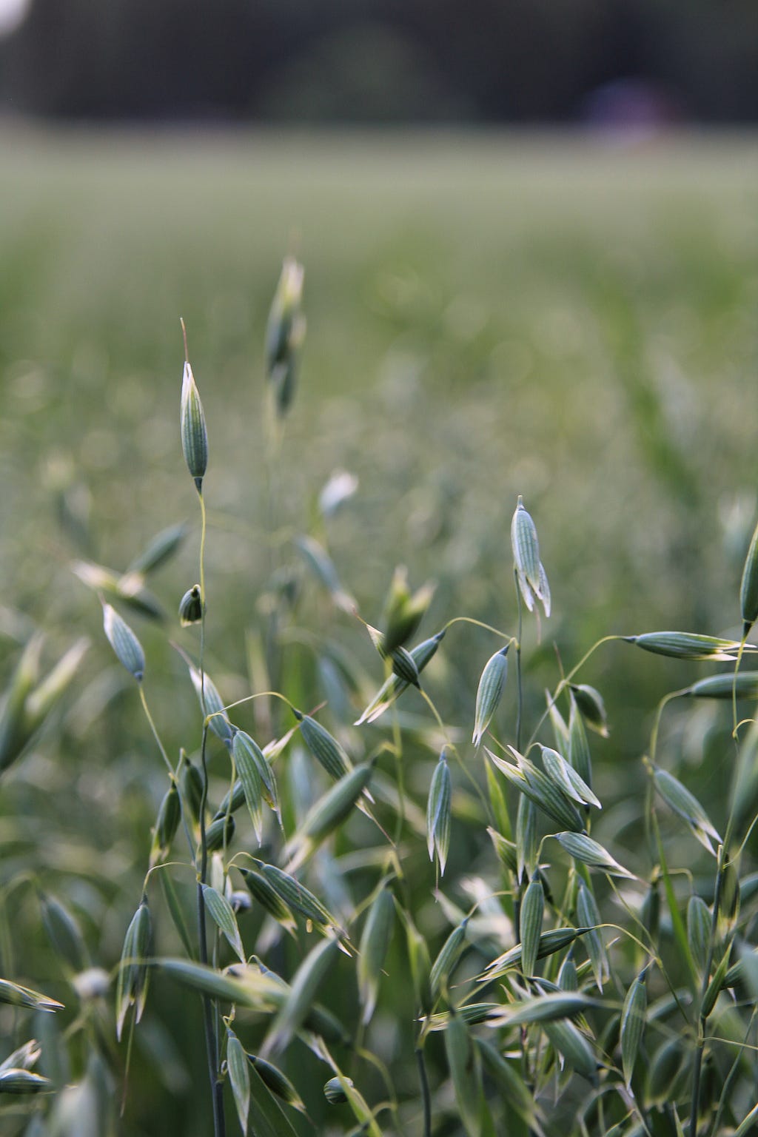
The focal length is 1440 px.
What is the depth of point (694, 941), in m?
0.254
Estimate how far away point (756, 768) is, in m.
0.217
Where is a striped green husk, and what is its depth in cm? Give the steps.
Position in the image: (134, 967)
Edges: (119, 1038), (143, 899)
Span in the image = √((143 - 119)² + (1038 - 899)²) = 141 px
Physical span ≈ 2.4 cm
Distance from the camera = focal length · physical span / span in the image = 1440 · 2.4 / 141 = 24.5 cm
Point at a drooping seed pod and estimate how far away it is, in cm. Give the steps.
Position in the image: (193, 428)
Edges: (186, 360), (199, 492)
Span in the image = √((199 - 186)² + (492 - 360)²) = 133 px
Physical span ≈ 2.3 cm
Distance from the camera = focal length · physical span / span in the image = 1440 · 2.3 / 133 = 24.9 cm
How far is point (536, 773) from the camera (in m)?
0.249
